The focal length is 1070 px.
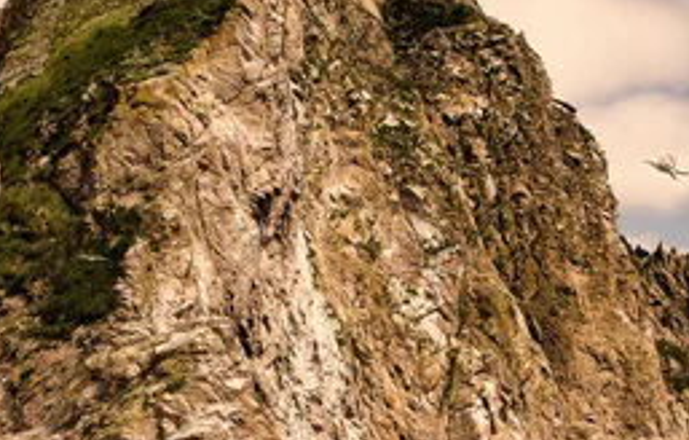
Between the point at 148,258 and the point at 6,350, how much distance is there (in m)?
7.97

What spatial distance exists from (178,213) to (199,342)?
520 inches

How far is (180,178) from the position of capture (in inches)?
2302

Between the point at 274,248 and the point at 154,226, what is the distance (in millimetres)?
17304

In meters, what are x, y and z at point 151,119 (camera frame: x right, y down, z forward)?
(-10.86, -5.62, 60.21)

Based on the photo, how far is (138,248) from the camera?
52676 mm

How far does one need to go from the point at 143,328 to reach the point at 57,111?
23.7 m

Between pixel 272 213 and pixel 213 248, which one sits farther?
pixel 272 213

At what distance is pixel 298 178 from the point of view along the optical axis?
250 feet

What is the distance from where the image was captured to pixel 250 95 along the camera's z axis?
6924 centimetres

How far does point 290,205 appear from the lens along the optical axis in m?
73.5

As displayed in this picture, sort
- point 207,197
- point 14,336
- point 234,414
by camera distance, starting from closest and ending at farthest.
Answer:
point 234,414 < point 14,336 < point 207,197

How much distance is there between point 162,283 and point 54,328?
554cm

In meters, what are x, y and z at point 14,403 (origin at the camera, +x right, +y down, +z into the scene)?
(-14.77, 8.22, 47.34)

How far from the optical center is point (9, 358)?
49612 mm

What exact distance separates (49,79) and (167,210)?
26951 mm

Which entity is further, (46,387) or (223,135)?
(223,135)

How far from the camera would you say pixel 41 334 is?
49.9m

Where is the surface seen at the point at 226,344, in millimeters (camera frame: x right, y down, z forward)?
(-5085, 5366, 45637)

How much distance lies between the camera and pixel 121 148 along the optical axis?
59.0 metres

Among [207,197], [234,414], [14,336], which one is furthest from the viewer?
[207,197]

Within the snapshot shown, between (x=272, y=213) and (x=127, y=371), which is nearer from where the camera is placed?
(x=127, y=371)

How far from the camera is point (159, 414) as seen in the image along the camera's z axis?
131 feet
